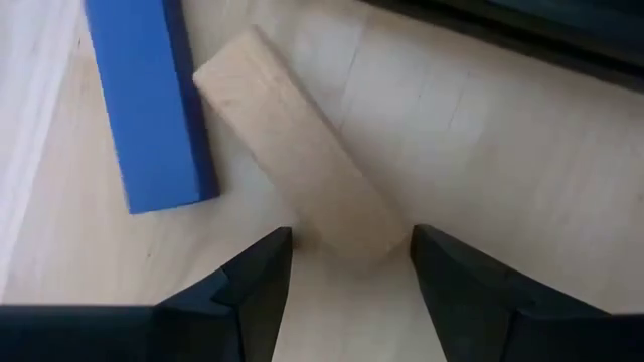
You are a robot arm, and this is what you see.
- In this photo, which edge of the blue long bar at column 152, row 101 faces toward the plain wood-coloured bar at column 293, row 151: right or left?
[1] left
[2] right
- 2
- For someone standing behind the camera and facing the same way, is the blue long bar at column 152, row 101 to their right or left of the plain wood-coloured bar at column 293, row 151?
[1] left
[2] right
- 1
